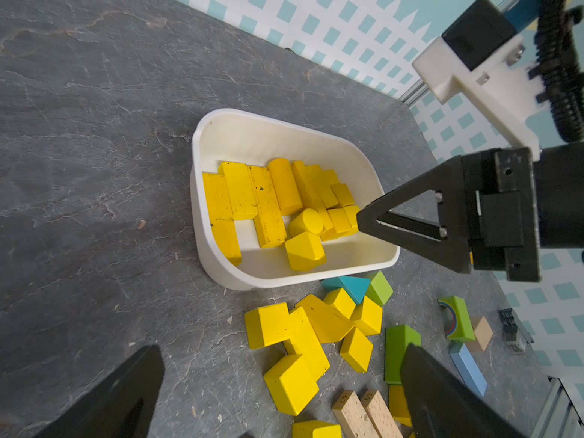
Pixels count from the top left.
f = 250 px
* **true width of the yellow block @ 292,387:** 4 cm
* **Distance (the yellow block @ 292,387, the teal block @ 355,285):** 13 cm
